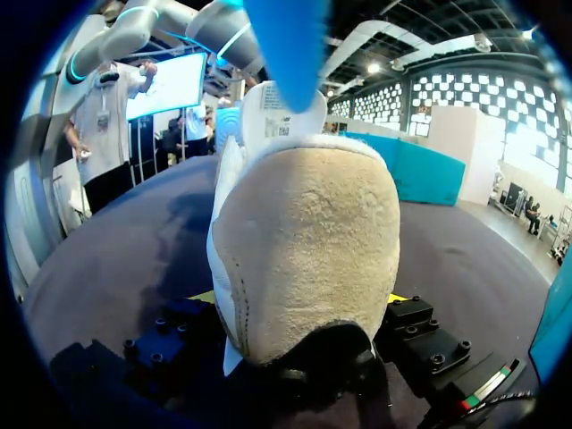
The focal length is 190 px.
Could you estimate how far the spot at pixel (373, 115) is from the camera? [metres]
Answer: 6.292 m.
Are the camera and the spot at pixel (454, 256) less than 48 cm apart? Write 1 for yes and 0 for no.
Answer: 1
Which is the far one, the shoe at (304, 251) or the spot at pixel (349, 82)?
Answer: The spot at pixel (349, 82).
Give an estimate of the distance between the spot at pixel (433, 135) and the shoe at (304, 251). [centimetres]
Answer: 644.7 cm.
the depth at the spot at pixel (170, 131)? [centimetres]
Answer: 256.4 cm.
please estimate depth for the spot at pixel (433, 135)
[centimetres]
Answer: 424.4 cm.
